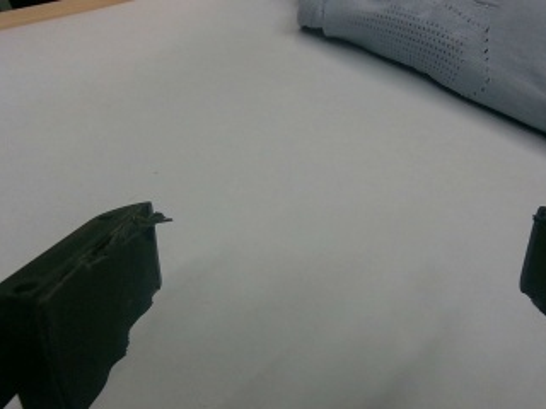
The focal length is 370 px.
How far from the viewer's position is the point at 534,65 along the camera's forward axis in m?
0.21

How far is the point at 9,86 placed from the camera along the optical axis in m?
0.26

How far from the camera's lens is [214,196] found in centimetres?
18.8

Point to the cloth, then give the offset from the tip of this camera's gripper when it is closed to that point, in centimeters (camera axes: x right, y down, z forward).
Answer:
(522, 58), offset (13.7, -9.9, 10.6)

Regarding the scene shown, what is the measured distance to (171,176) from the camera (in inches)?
7.82

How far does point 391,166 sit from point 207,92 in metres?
0.13

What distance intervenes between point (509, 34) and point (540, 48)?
0.02m

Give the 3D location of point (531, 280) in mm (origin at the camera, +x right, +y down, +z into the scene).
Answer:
(59, 17, 79)

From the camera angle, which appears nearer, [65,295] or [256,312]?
[65,295]

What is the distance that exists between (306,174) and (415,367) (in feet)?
0.35

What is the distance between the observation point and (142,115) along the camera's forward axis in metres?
0.23

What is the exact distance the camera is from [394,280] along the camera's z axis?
0.15 meters

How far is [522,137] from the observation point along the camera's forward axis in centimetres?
21.8

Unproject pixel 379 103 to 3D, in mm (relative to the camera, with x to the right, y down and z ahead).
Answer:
(72, -68, 243)

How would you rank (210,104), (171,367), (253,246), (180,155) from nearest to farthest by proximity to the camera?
(171,367), (253,246), (180,155), (210,104)

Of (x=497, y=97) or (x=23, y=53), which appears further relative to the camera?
(x=23, y=53)

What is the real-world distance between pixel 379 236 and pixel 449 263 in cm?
3.3

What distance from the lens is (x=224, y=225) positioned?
175 mm
